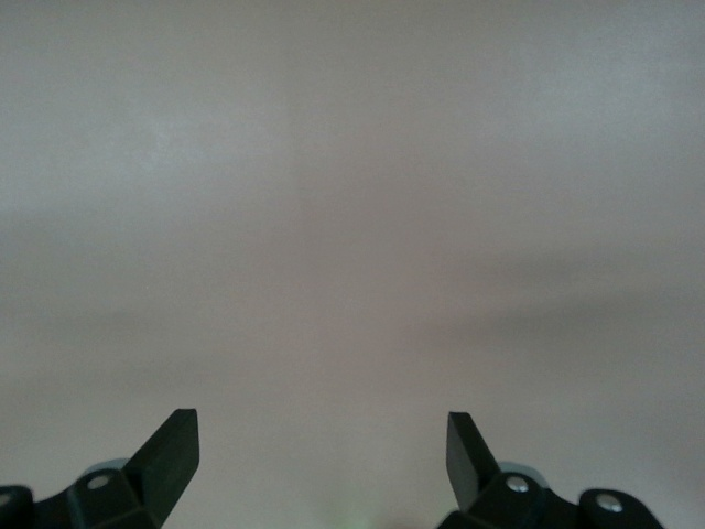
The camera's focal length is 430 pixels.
Tell me the distance from the camera to the point at (44, 376). [millimetres]
603 millimeters

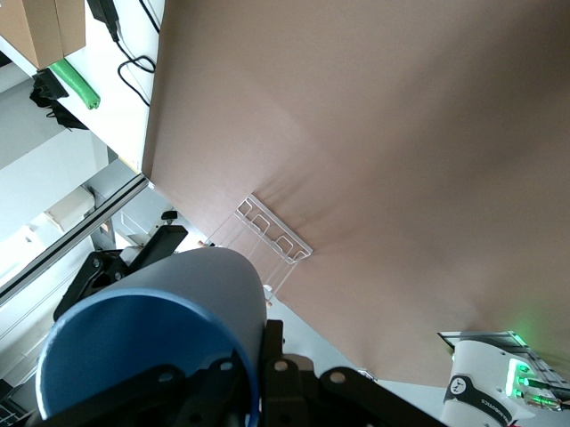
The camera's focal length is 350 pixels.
Tell me the distance from the camera to the point at (262, 257). [millimetres]
1148 millimeters

